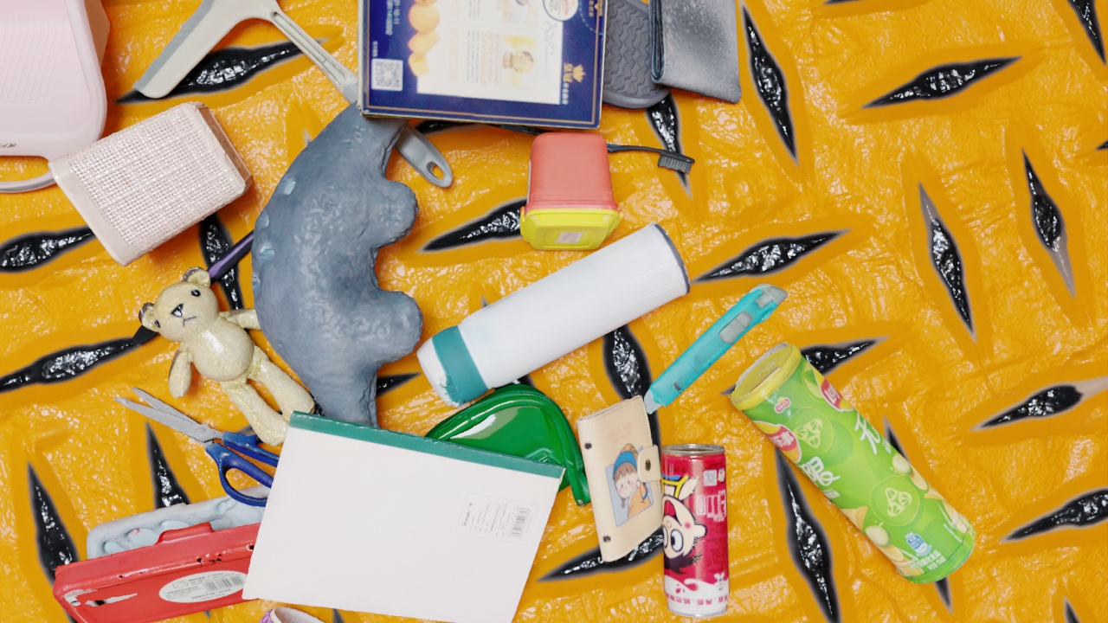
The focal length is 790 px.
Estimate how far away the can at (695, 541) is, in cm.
65.6
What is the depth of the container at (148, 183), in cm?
62.4
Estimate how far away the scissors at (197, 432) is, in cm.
65.3
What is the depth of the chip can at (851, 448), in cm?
65.5
